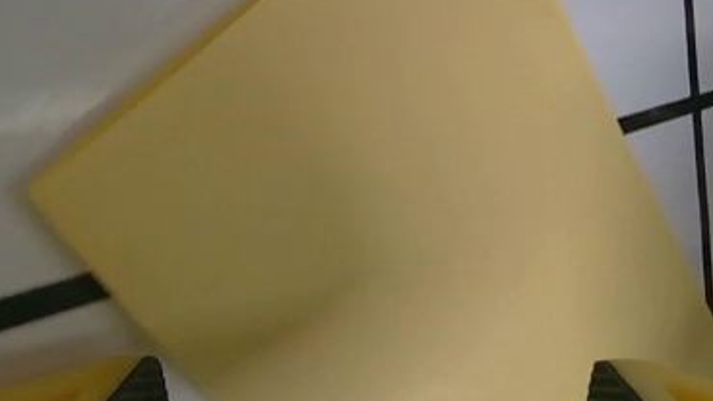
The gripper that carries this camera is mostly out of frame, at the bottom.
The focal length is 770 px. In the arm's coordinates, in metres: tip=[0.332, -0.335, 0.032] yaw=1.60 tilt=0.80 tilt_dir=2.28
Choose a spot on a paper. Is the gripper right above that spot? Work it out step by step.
Paper: pixel (390, 208)
Going straight down, the gripper lands at: (282, 352)
Offset right in the picture: about 0.020 m
Offset up in the picture: about 0.019 m
Picture right, in the arm's axes = (cos(yaw), sin(yaw)) = (cos(1.60), sin(1.60)) = (-0.029, 1.000)
Picture up, in the arm's axes = (-sin(yaw), cos(yaw)) = (-1.000, -0.029)
Move = offset right * picture right + offset up * picture up = 0.020 * (-0.029, 1.000) + 0.019 * (-1.000, -0.029) = (-0.020, 0.019) m
New position = tip + move = (0.332, -0.335) + (-0.020, 0.019) = (0.312, -0.316) m
Length of the move = sqrt((-0.020)^2 + 0.019^2) = 0.028 m
Lined up (within 0.02 m)? 0.028 >= 0.02, so no
